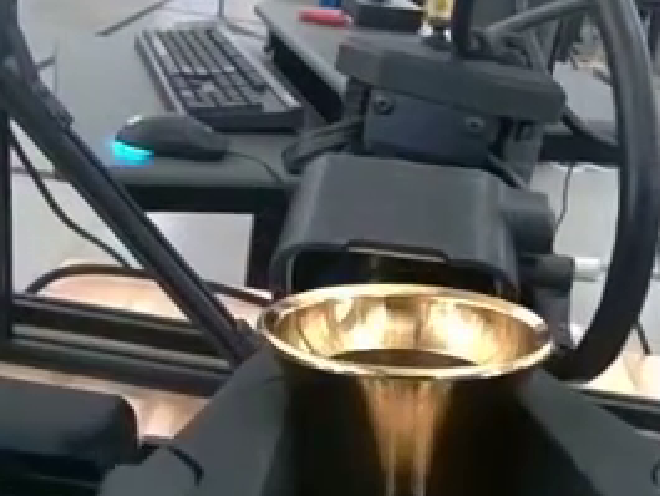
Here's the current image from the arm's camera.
the spot at (x=58, y=125) camera distance:
55.5 cm
the spot at (x=509, y=335) depth:
11.1 cm
estimated 3D distance, the spot at (x=123, y=332) to the spot at (x=195, y=315):
9.3 cm
